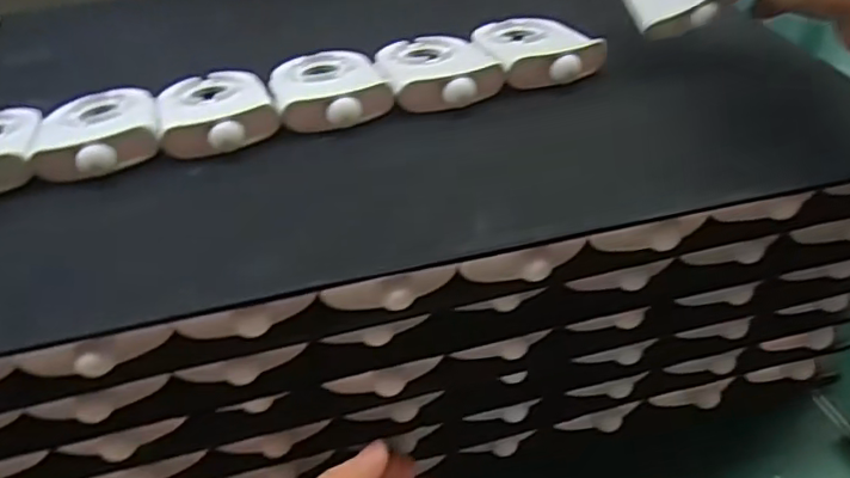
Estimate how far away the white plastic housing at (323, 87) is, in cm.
37.8
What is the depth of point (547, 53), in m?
0.391
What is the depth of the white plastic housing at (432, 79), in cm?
38.6
